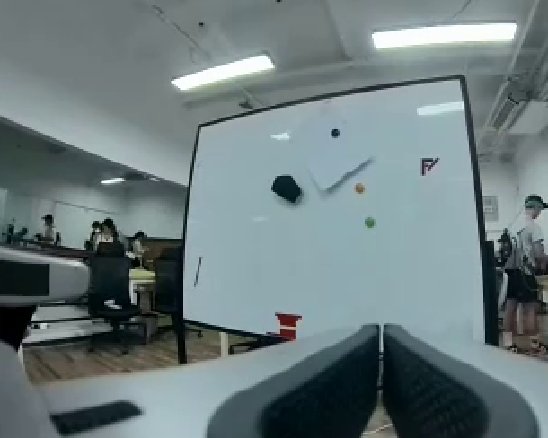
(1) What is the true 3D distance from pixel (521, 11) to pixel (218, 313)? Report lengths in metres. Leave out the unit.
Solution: 3.88
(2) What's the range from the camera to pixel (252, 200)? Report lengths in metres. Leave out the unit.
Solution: 1.11
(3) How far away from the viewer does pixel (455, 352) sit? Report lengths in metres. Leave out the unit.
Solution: 0.07
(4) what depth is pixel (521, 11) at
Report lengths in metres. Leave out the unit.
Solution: 1.60
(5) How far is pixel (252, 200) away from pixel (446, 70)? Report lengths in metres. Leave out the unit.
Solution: 3.39
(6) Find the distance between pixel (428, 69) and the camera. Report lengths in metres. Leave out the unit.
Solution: 2.85
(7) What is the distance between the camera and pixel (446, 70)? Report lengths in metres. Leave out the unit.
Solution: 2.76
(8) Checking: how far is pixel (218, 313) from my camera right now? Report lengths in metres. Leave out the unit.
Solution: 1.14
